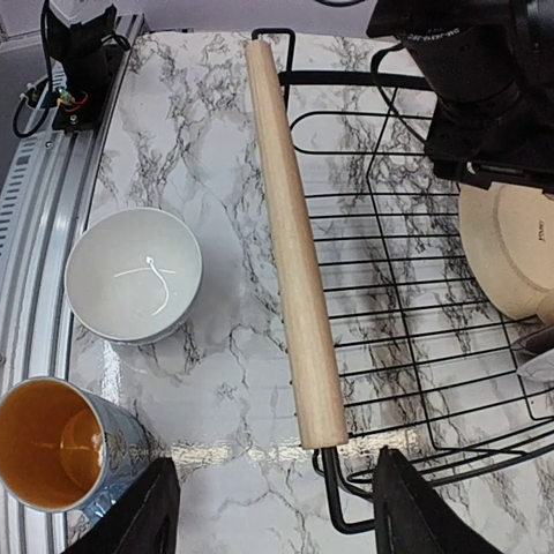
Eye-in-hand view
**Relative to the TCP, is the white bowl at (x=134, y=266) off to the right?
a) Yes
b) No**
b

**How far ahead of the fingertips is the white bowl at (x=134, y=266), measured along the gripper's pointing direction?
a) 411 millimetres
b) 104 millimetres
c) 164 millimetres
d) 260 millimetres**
d

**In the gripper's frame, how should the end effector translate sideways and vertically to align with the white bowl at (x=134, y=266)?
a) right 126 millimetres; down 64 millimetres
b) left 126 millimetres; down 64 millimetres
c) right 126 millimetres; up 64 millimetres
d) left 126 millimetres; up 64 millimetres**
b

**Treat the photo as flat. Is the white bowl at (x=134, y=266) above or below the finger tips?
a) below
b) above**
b

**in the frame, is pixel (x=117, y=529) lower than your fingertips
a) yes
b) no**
a

